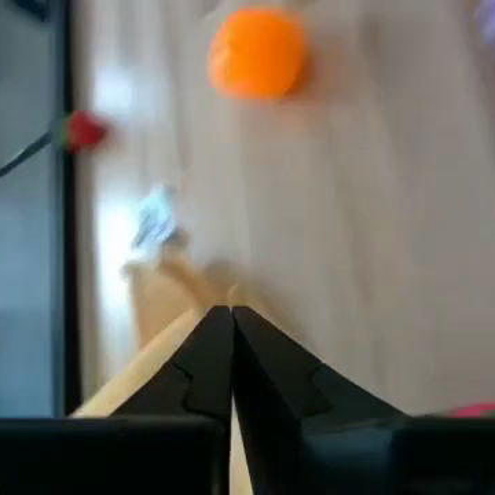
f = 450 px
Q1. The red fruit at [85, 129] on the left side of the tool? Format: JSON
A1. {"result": true}

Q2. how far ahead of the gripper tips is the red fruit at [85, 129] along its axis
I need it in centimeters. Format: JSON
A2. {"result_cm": 30.9}

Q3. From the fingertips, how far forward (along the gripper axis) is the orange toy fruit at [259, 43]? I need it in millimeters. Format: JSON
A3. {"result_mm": 172}

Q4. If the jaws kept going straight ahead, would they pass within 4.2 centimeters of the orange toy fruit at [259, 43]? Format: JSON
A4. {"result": false}

